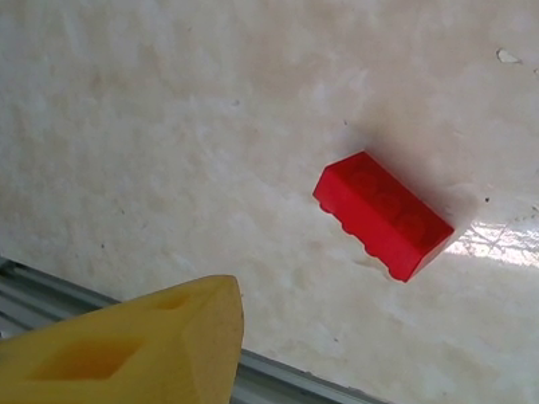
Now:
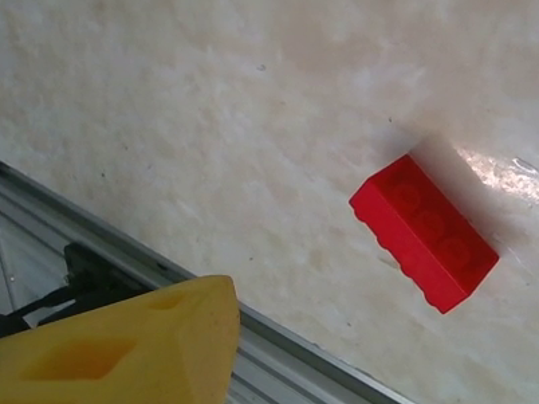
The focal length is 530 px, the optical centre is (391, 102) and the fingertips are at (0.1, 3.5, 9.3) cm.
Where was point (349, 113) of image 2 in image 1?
[311, 125]
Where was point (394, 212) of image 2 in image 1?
[354, 195]
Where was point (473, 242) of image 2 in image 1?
[429, 217]
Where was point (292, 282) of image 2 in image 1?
[281, 309]
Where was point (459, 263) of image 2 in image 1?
[417, 236]
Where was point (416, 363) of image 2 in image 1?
[401, 364]
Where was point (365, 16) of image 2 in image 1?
[314, 36]
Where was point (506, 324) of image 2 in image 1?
[471, 296]
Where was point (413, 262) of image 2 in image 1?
[376, 241]
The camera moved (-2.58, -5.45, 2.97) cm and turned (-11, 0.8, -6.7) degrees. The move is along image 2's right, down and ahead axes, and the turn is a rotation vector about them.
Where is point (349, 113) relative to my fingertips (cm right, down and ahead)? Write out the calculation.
In image 1: (311, 125)
Lens distortion: small
With the camera's turn undone = (311, 125) rotated by (11, -0.8, 6.7) degrees = (306, 13)
Disparity in y = 13 − 113 = -100 px
Pixels from centre = 13 − 102 = -89 px
Depth = (focal length × move down − pixels from centre × move ahead) / disparity = (530 × (-5.45) − (-89) × 2.97) / (-100) = (-2888.5 − (-264.33)) / (-100) = -2624.17 / (-100) = 26.2 cm
Right of the camera = (x − centre x) × depth / focal length = (349 − 391) × 26.2 / 530 = -2.1 cm
Down from the camera = (y − centre y) × depth / focal length = (113 − 102) × 26.2 / 530 = 0.5 cm
Offset = (right, down, depth) − fingertips = (-2.1, 0.5, 26.2) − (0.1, 3.5, 9.3) = (-2.2, -3.0, 16.9) cm
Would the fingertips close on that exact spot? no
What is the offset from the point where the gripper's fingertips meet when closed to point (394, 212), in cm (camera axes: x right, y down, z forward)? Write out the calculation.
In image 1: (354, 195)
Lens distortion: small
With the camera's turn undone = (354, 195) rotated by (11, -0.8, 6.7) degrees = (343, 87)
Disparity in y = 87 − 212 = -125 px
Pixels from centre = 87 − 102 = -15 px
Depth = (focal length × move down − pixels from centre × move ahead) / disparity = (530 × (-5.45) − (-15) × 2.97) / (-125) = (-2888.5 − (-44.55)) / (-125) = -2843.95 / (-125) = 22.8 cm
Right of the camera = (x − centre x) × depth / focal length = (394 − 391) × 22.8 / 530 = 0.1 cm
Down from the camera = (y − centre y) × depth / focal length = (212 − 102) × 22.8 / 530 = 4.7 cm
Offset = (right, down, depth) − fingertips = (0.1, 4.7, 22.8) − (0.1, 3.5, 9.3) = (0.0, 1.2, 13.5) cm
Would the fingertips close on that exact spot? no
